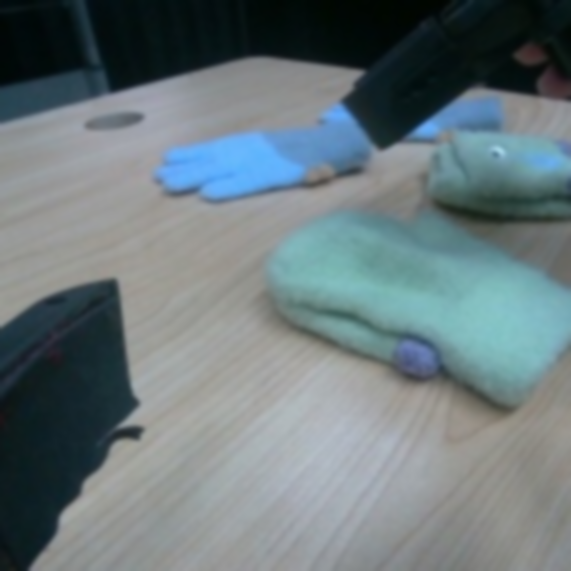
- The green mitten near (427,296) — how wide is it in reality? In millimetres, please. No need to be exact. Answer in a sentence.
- I'd say 107 millimeters.
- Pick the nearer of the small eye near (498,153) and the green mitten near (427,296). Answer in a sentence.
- That's the green mitten.
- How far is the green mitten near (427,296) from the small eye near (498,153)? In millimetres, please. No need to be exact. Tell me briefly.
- Roughly 138 millimeters in a straight line.
